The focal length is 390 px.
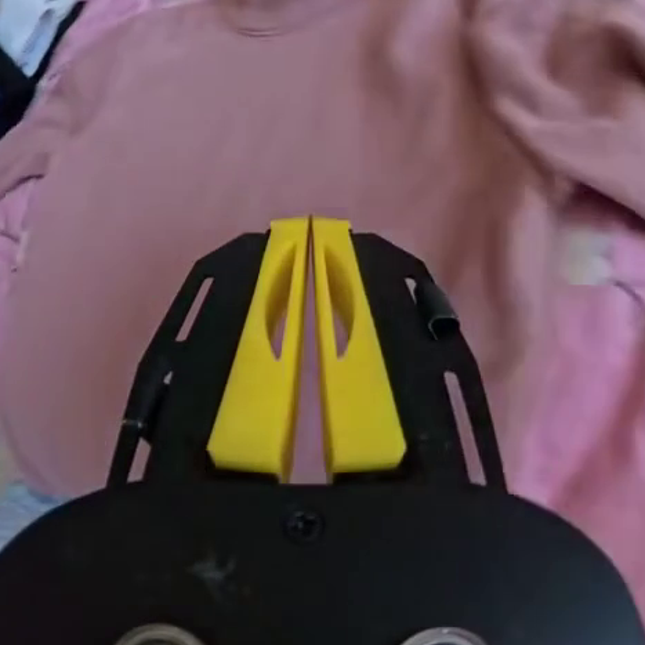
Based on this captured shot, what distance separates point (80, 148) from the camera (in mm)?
372

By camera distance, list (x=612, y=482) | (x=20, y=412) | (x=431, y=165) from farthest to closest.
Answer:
1. (x=20, y=412)
2. (x=431, y=165)
3. (x=612, y=482)

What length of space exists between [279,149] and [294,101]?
0.05m

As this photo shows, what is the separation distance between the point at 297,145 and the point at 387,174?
80 mm

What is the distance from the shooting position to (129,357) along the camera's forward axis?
1.007 ft

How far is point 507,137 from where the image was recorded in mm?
203

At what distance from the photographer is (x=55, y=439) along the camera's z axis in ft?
1.11

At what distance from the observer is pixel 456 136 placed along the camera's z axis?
0.22 meters

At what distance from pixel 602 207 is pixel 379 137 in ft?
0.51

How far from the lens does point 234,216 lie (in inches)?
11.38

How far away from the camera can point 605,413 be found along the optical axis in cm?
18.5

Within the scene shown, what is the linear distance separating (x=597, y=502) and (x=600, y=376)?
0.07 meters

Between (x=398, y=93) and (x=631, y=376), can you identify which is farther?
(x=398, y=93)

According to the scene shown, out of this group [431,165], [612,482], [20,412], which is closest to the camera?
[612,482]

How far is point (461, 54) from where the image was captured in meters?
0.22

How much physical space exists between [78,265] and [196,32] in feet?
0.94

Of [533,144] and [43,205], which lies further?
[43,205]

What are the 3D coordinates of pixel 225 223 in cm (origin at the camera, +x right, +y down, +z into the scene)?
(-7.6, -7.6, 29.1)

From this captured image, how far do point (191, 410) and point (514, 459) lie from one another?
0.19m

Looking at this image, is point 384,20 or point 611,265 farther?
point 384,20

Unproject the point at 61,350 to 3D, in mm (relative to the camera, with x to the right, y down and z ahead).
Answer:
(-259, 41, 344)

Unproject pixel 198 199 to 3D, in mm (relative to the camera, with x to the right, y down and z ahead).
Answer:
(-105, -100, 305)

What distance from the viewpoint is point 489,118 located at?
21.1 cm
